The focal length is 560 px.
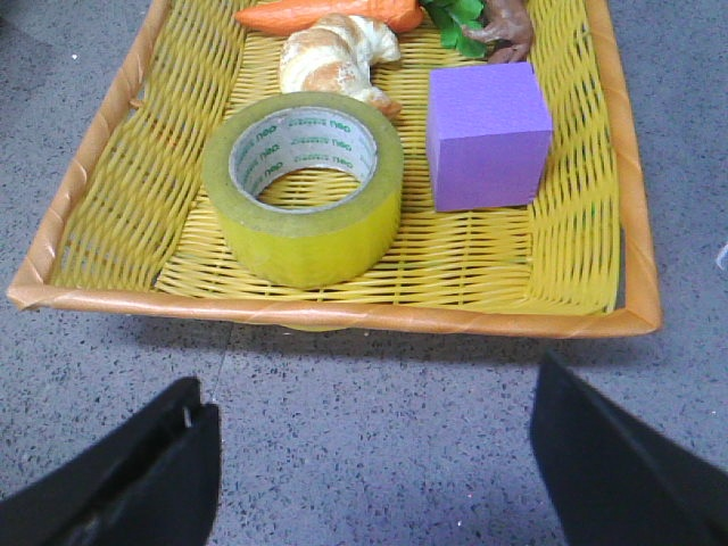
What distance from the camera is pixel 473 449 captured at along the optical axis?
27.4cm

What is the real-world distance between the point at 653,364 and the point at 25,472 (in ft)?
1.053

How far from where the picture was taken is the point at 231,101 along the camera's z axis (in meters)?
0.412

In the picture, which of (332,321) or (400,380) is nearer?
(332,321)

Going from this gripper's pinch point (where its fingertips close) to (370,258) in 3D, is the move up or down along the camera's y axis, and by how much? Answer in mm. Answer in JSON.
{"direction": "up", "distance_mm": 33}

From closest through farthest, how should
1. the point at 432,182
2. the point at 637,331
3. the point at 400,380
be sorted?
the point at 637,331, the point at 400,380, the point at 432,182

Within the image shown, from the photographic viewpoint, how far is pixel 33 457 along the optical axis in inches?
11.00

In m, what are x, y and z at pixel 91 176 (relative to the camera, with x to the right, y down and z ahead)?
(-0.143, -0.044, 0.300)

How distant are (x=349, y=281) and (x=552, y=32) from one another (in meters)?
0.230

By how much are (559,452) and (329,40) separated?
0.330m

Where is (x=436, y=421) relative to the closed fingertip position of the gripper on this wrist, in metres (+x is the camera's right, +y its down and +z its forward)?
(0.035, 0.049, 0.165)

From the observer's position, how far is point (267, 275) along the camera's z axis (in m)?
0.312

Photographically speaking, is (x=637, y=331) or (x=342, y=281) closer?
(x=637, y=331)

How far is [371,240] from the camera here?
0.301m

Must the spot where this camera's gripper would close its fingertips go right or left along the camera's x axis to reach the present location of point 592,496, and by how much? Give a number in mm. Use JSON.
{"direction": "right", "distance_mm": 34}

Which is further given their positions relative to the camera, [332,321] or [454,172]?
[454,172]

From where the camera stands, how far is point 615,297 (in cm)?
26.4

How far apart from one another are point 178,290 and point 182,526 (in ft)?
0.759

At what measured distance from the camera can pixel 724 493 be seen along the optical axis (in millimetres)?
69

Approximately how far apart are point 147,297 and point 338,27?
237mm

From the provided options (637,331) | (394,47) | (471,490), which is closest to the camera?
(637,331)

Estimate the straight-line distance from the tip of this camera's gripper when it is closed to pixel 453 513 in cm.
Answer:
16.9

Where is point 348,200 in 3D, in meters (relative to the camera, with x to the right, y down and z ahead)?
(-0.006, -0.031, 0.290)

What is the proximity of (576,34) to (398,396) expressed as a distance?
0.253m

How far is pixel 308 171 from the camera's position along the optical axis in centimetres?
37.2

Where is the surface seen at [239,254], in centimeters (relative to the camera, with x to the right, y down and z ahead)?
(-6.7, -0.3, 31.1)

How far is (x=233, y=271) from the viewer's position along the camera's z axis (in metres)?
0.325
